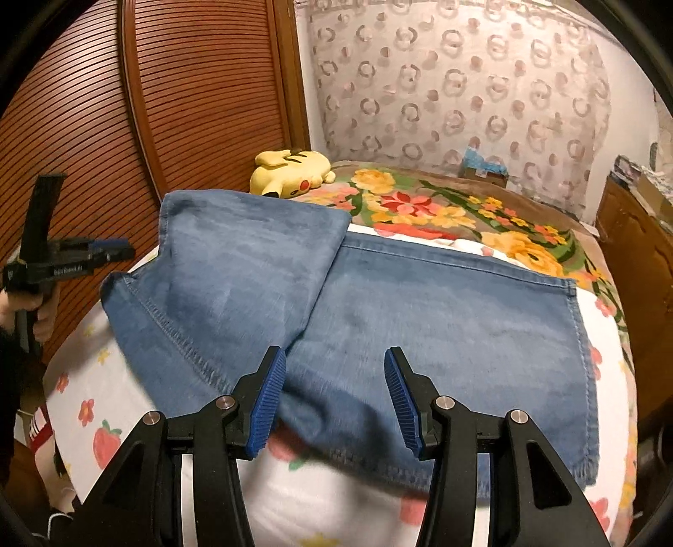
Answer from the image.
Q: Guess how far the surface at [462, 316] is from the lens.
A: 20.0 centimetres
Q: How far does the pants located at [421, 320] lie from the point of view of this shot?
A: 20.3 centimetres
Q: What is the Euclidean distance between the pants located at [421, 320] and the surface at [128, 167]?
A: 82.0 centimetres
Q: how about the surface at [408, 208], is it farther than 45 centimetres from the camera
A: Yes
